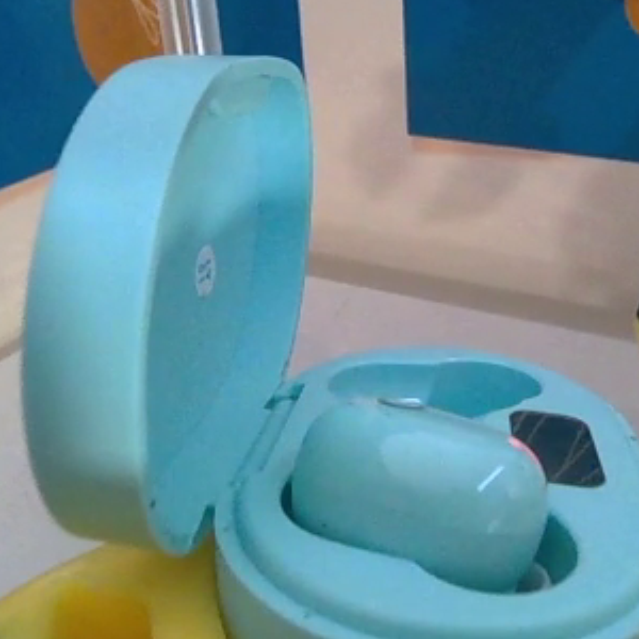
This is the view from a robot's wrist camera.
From the viewpoint of the camera, is the lid to the right or left of the blue earbud?
Left
Measured from the camera's view, what's the offset of the blue earbud at pixel [410, 480] from the charging case at pixel [169, 420] in left/right, up/down and forward/back?
2.2 cm to the right, 0.3 cm down, 0.9 cm back
Which way, up or down in the image, would the charging case at pixel [169, 420] have to slide to end up at the lid?
Up
